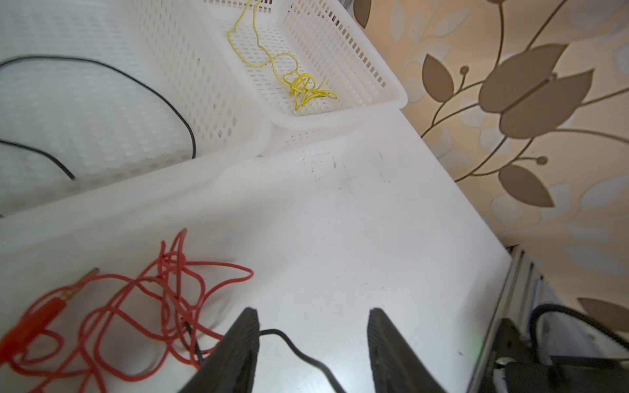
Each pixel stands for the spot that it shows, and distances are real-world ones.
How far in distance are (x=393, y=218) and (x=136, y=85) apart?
389mm

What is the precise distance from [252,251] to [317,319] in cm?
10.0

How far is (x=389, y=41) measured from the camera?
0.568 metres

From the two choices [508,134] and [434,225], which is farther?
[508,134]

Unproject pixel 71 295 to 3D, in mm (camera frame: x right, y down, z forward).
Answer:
(-187, 71, 169)

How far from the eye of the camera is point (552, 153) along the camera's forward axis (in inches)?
16.59

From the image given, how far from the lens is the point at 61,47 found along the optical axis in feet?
0.791

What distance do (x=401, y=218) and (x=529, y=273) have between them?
0.352 metres

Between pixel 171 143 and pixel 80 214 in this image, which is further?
pixel 171 143

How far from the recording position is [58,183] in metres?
0.191

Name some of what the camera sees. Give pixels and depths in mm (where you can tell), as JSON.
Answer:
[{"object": "red cable", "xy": [170, 292]}, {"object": "yellow cable", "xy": [299, 85]}, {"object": "black cable", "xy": [296, 349]}, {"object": "desk", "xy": [357, 221], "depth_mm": 325}]

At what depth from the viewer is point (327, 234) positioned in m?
0.293

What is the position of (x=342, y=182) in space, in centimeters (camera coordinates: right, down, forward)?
(4.4, -2.1, 34.6)

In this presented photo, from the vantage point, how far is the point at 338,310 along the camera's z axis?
0.839 feet

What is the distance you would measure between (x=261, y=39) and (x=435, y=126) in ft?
1.451

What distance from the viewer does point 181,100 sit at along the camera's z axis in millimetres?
259

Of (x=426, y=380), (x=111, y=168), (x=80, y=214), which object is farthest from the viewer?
(x=111, y=168)

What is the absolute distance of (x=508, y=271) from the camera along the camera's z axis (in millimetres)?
444
